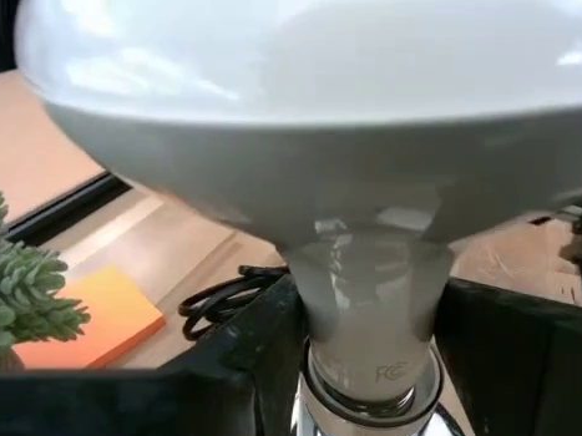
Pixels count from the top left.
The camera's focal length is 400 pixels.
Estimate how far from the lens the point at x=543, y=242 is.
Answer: about 26.9 cm
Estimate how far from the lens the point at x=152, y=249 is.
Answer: about 31.1 cm
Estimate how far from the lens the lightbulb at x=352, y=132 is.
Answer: about 4.5 cm
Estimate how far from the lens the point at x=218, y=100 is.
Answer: about 4.9 cm
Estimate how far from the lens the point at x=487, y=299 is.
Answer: about 7.8 cm
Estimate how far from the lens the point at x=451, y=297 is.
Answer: about 8.9 cm
